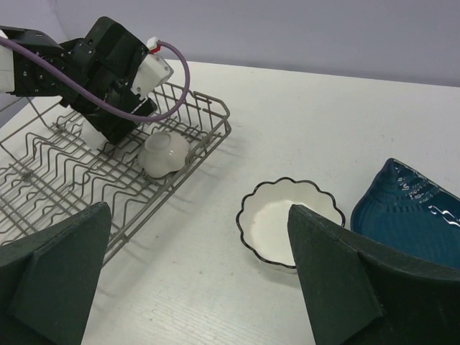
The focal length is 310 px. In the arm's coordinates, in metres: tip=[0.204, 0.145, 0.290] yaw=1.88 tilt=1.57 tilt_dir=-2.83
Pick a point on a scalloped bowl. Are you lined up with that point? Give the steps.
Scalloped bowl: at (267, 204)
Going straight down, the gripper lands at: (243, 343)
Gap right in the picture: about 0.051 m
Gap up in the picture: about 0.187 m
Picture right, in the arm's axes = (cos(yaw), sin(yaw)) = (cos(1.88), sin(1.88)) = (-0.304, 0.953)
Picture up, in the arm's axes = (-sin(yaw), cos(yaw)) = (-0.953, -0.304)
Move = gap right * picture right + gap up * picture up = 0.051 * (-0.304, 0.953) + 0.187 * (-0.953, -0.304) = (-0.194, -0.008) m
Goal = tip + move = (0.204, 0.145) + (-0.194, -0.008) = (0.010, 0.137) m
Length of the move = sqrt((-0.194)^2 + (-0.008)^2) = 0.194 m
Lined up (within 0.02 m)? 0.194 >= 0.02, so no
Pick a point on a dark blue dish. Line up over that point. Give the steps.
Dark blue dish: at (409, 215)
Going straight down, the gripper lands at: (243, 343)
Gap right in the picture: about 0.240 m
Gap up in the picture: about 0.146 m
Picture right, in the arm's axes = (cos(yaw), sin(yaw)) = (cos(1.88), sin(1.88)) = (-0.304, 0.953)
Picture up, in the arm's axes = (-sin(yaw), cos(yaw)) = (-0.953, -0.304)
Move = gap right * picture right + gap up * picture up = 0.240 * (-0.304, 0.953) + 0.146 * (-0.953, -0.304) = (-0.212, 0.184) m
Goal = tip + move = (0.204, 0.145) + (-0.212, 0.184) = (-0.008, 0.329) m
Length of the move = sqrt((-0.212)^2 + 0.184^2) = 0.281 m
Lined up already (within 0.02 m)? 0.281 >= 0.02, so no
